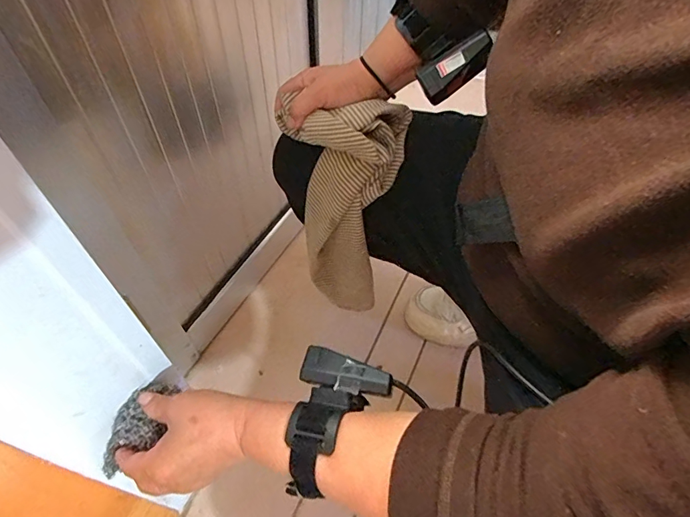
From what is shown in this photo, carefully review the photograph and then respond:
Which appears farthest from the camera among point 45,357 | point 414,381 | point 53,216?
point 414,381

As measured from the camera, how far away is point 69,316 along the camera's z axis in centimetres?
26.5

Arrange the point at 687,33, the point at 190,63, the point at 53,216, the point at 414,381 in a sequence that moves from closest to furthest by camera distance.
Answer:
the point at 687,33 < the point at 53,216 < the point at 190,63 < the point at 414,381

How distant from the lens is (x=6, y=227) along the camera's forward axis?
20.2 cm

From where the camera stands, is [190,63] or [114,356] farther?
[190,63]

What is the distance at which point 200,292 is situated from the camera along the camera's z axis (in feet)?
2.130

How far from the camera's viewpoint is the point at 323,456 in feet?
0.931

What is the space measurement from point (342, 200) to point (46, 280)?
29.7 centimetres

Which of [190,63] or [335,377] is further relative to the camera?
[190,63]

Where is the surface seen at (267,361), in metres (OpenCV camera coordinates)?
(-0.129, 0.167, 0.711)

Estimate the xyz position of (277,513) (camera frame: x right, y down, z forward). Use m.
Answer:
(-0.093, 0.345, 0.590)

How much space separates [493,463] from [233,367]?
52.4cm

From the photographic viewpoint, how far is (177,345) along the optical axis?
0.630 m

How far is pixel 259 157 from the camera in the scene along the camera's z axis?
24.56 inches

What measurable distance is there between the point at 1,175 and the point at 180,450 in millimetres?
218

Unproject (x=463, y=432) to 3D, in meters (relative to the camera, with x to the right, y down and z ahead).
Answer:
(0.068, 0.101, 0.265)

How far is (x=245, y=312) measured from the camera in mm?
751

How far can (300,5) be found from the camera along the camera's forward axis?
21.93 inches

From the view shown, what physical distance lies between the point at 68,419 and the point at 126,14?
33.0 centimetres

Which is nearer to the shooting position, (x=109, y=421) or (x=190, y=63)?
(x=109, y=421)

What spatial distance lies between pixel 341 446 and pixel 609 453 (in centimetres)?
15.1

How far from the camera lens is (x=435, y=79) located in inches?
16.38

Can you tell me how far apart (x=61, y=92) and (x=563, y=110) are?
36.2 cm
